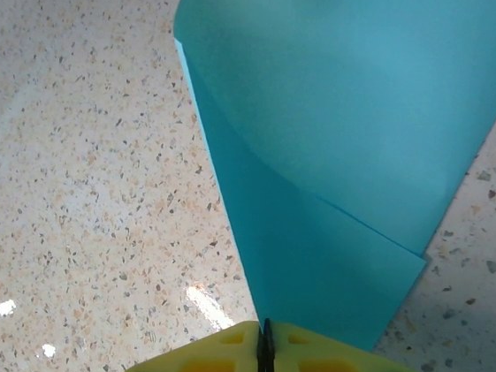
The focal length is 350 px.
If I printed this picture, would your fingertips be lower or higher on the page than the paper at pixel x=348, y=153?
lower

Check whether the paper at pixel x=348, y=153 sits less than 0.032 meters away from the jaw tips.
no

